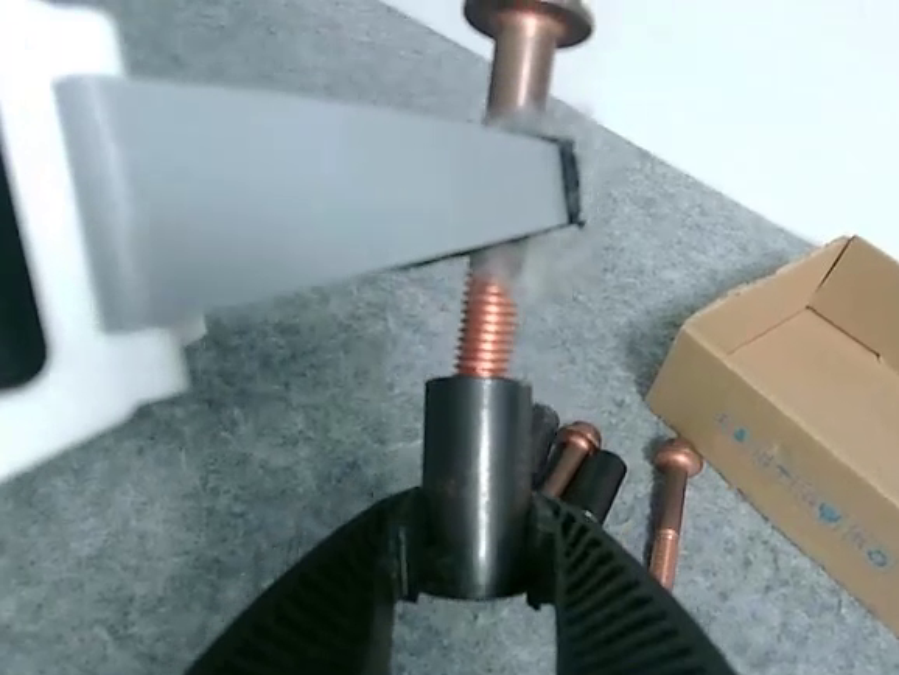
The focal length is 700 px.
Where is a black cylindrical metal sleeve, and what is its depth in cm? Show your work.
Location: (478, 419)
Edges: (474, 598), (478, 379)
Apparent size = sqrt((478 - 474)^2 + (598 - 379)^2) = 219 px
True size: about 3.5 cm
Depth = focal length * true size / apparent size = 700 * 3.5 / 219 = 11.2 cm
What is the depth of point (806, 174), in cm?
44.5
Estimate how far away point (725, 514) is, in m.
0.30
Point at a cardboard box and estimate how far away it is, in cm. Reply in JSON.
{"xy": [834, 384], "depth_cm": 37.4}
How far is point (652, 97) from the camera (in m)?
0.48
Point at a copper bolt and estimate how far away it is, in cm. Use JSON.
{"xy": [678, 462], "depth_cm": 30.0}
